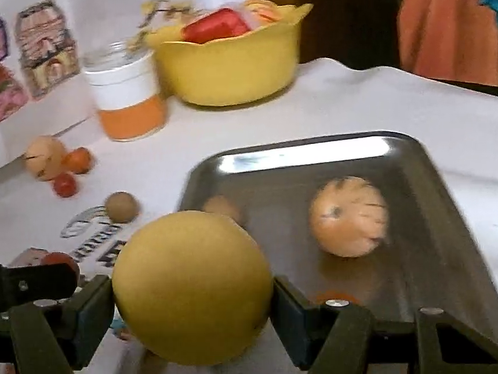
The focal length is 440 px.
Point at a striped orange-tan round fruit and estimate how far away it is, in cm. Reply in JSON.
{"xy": [349, 216], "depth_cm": 25.1}
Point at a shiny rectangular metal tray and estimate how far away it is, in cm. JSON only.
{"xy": [436, 210], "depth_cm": 27.0}
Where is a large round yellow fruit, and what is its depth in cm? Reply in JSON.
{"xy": [193, 287], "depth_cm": 11.9}
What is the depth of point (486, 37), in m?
0.611
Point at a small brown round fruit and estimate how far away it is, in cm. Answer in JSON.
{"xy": [123, 207], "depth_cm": 35.9}
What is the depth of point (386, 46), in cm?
74.8
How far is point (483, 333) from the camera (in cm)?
17.9
